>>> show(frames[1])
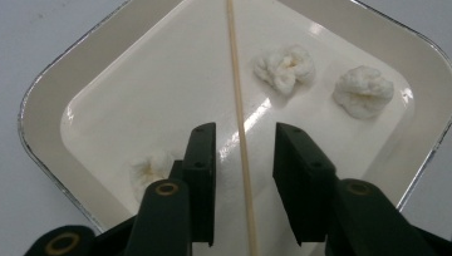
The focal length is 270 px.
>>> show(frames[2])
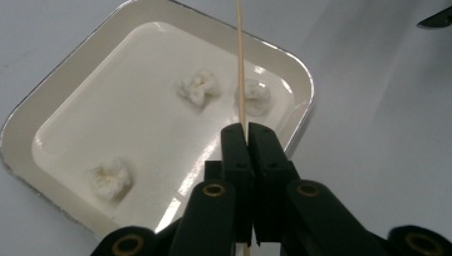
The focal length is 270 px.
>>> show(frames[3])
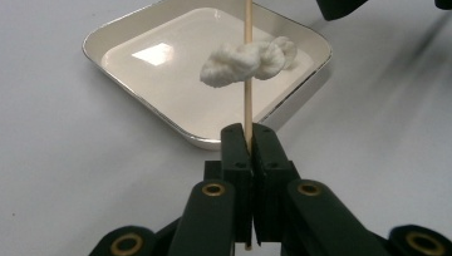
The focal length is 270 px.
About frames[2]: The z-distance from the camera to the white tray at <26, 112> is 162 mm.
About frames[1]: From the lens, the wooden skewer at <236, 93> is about 135 mm away.
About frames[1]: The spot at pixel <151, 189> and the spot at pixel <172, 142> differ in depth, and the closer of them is the spot at pixel <151, 189>.
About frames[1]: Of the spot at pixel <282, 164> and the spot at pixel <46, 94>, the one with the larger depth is the spot at pixel <46, 94>.
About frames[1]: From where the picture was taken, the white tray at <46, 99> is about 122 mm away.
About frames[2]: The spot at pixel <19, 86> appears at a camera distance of 188 mm.
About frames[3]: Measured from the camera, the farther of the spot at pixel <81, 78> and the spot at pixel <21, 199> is the spot at pixel <81, 78>.
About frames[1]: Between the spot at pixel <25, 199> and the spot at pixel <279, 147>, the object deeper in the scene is the spot at pixel <25, 199>.
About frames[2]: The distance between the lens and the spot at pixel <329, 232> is 56 mm.
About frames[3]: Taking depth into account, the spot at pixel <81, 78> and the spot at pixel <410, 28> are 313 mm apart.
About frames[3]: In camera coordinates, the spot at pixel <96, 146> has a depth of 162 mm.
